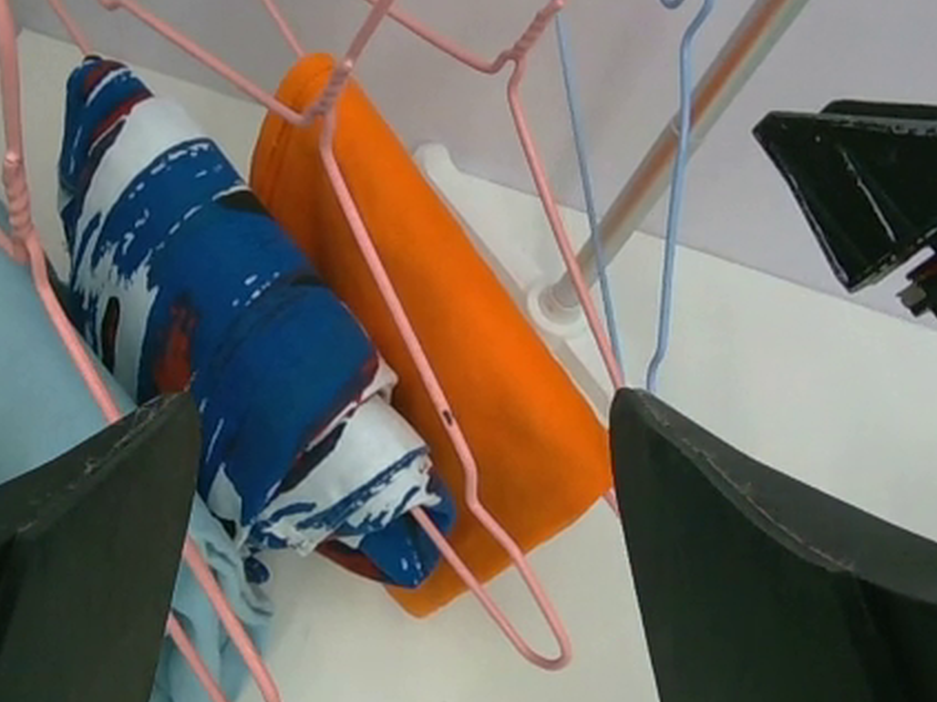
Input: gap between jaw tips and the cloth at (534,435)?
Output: Approximately 251 mm
